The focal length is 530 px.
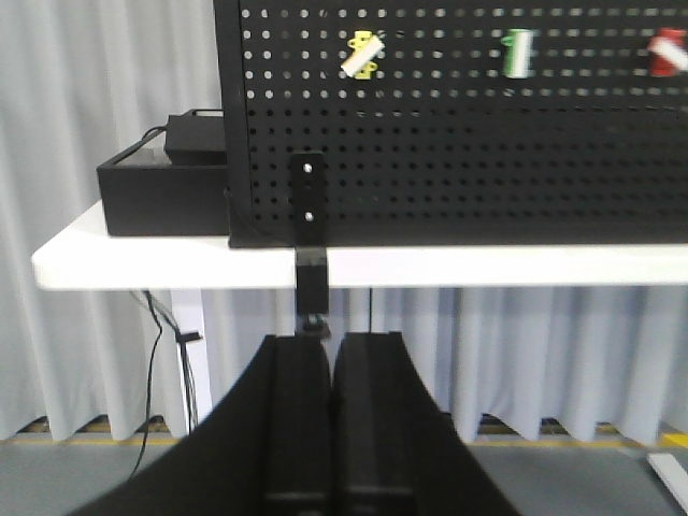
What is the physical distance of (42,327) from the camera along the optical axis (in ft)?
4.342

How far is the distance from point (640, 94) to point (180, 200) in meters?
0.429

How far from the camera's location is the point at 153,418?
4.804 ft

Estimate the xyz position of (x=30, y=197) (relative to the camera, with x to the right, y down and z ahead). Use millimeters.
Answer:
(-697, -86, 1236)

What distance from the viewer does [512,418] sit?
4.693 feet

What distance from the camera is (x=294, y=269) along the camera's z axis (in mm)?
485

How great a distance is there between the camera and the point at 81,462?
137.5 centimetres

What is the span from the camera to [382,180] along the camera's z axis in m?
0.483

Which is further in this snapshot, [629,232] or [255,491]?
[629,232]

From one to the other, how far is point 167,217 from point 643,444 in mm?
1444

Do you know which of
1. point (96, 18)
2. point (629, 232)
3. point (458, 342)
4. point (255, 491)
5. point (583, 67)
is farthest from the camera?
point (458, 342)

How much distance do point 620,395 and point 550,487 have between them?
1.077 ft

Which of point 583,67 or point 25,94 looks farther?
point 25,94

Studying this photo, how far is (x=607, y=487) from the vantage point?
1301 mm

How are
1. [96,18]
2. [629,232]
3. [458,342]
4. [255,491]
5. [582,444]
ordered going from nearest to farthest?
[255,491], [629,232], [96,18], [458,342], [582,444]

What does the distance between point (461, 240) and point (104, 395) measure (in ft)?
3.945

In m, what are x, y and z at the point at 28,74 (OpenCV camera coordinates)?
(-0.656, -0.346, 1.154)

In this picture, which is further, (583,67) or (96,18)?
(96,18)

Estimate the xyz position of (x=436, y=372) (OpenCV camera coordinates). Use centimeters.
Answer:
(27.4, 35.9, 137.7)

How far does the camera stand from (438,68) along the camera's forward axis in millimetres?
448

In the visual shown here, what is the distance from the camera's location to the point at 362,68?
44.0 cm

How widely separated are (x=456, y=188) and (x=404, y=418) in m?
0.418

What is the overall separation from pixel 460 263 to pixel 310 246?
5.56 inches
